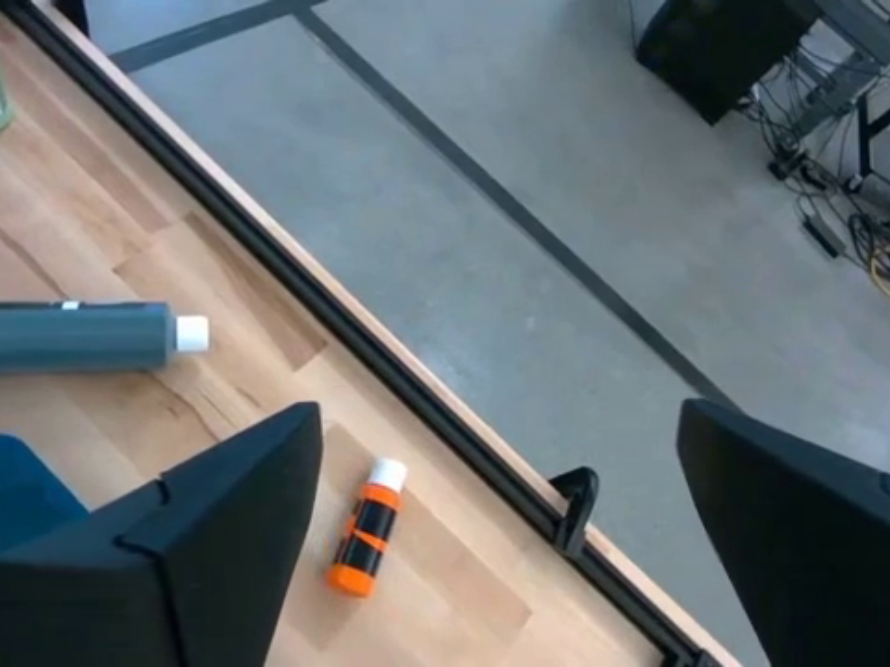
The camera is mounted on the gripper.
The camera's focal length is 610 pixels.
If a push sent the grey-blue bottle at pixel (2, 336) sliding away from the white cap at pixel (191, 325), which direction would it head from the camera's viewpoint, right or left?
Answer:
Left
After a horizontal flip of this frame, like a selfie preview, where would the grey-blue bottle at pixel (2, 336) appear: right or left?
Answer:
Right
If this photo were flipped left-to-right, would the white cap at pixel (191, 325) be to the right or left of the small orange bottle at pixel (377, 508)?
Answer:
Right
